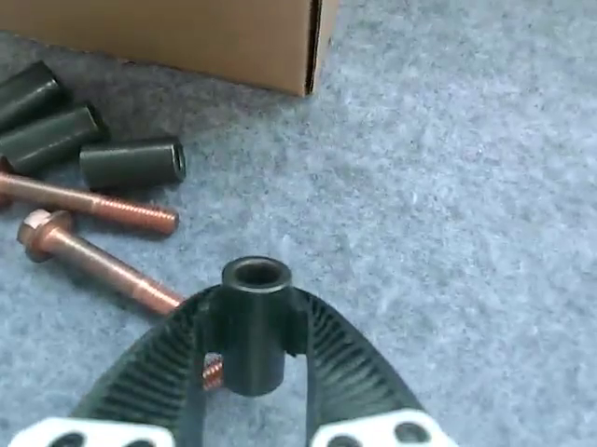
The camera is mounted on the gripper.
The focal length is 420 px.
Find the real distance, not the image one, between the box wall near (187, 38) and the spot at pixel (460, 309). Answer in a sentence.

The estimated distance from the spot at pixel (460, 309) to the box wall near (187, 38) is 143 mm.

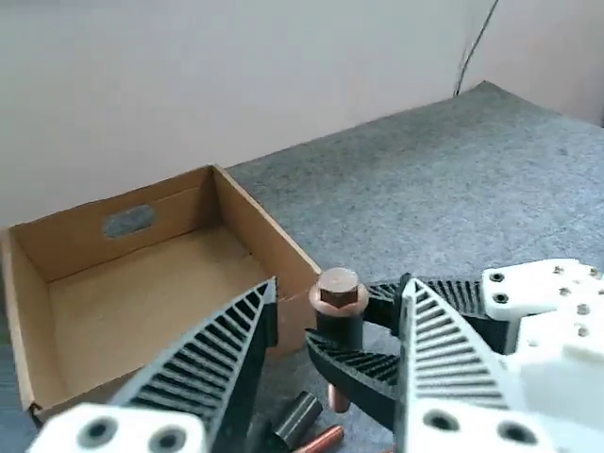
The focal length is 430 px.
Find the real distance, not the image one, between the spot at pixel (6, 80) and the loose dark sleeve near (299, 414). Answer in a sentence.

The estimated distance from the loose dark sleeve near (299, 414) to the spot at pixel (6, 80) is 413 mm.

